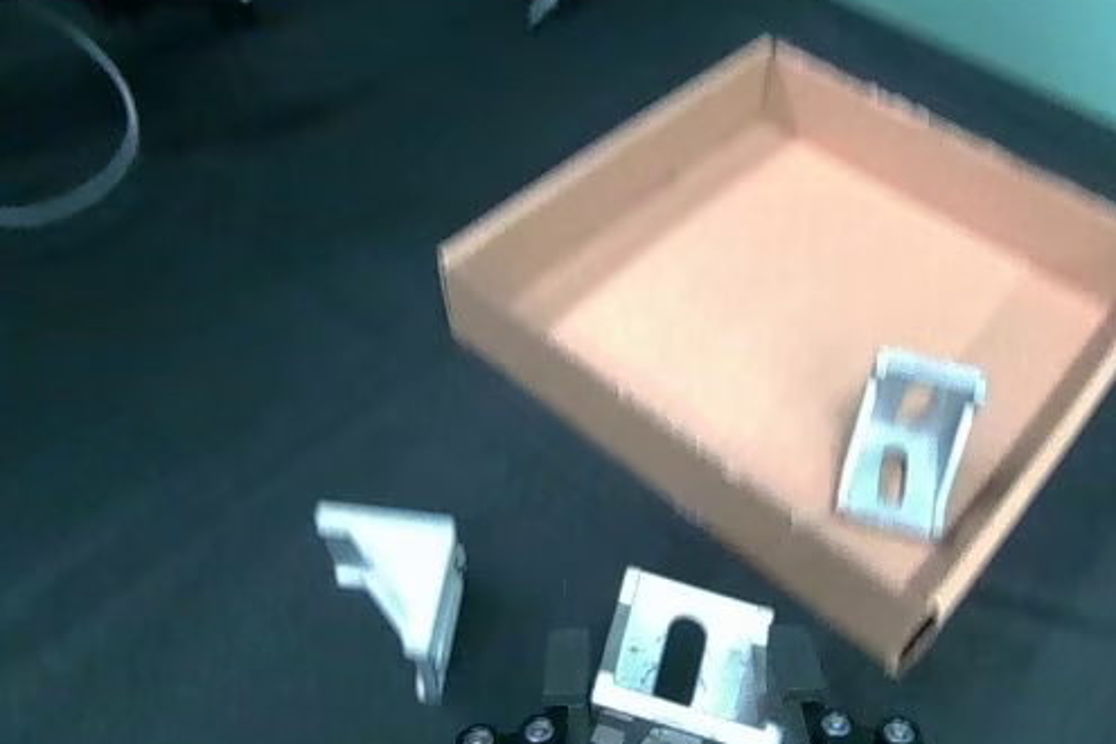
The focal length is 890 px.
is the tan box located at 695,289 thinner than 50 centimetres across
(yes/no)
yes
